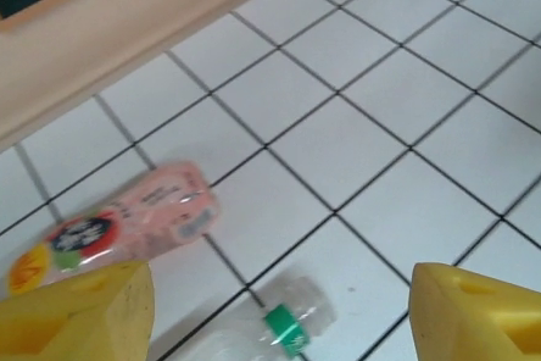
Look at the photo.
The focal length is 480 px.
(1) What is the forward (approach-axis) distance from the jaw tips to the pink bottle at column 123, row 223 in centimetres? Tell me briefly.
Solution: Around 23.6cm to go.
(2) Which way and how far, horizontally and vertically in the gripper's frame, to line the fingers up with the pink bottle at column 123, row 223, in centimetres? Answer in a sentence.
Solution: Move 12.3cm to the left and 18.1cm down.
